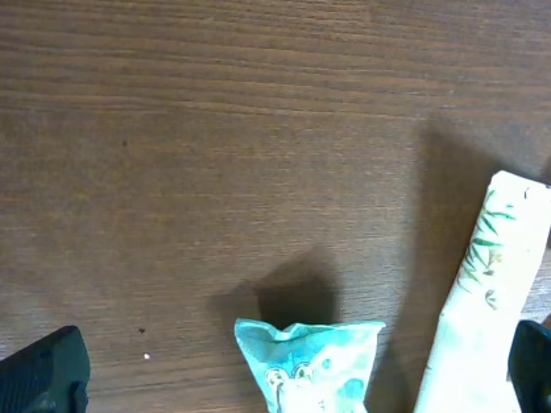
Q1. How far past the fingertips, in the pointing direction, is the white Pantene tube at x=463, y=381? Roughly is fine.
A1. 11 centimeters

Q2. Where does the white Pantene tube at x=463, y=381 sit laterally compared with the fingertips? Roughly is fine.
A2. right by 10 centimeters

